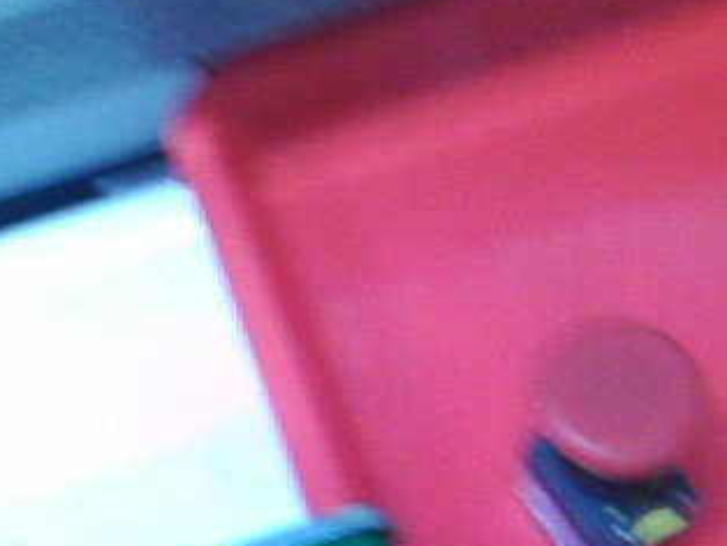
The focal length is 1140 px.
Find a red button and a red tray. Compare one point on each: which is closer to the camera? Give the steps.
Red button: pixel (617, 392), depth: about 26.6 cm
Red tray: pixel (705, 126), depth: about 38.5 cm
Compare the depths: 26.6 < 38.5
Answer: red button
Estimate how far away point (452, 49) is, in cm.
38.3
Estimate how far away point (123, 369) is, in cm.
38.1
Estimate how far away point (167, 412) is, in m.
0.371
